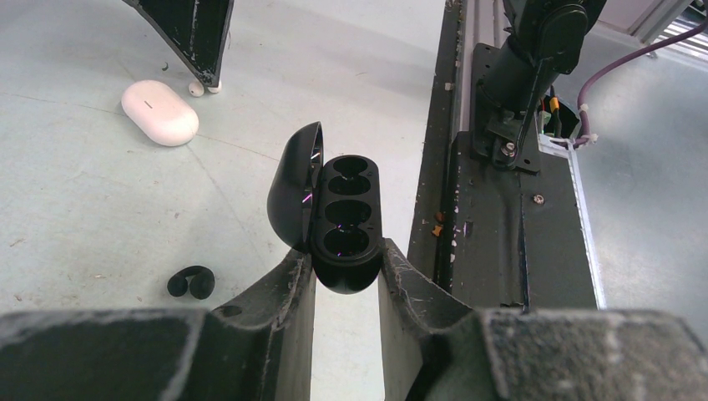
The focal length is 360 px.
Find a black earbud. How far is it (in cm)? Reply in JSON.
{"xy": [199, 287], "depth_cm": 21.7}
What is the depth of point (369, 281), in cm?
12.0
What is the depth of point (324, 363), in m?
0.218
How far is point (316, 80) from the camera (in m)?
0.363
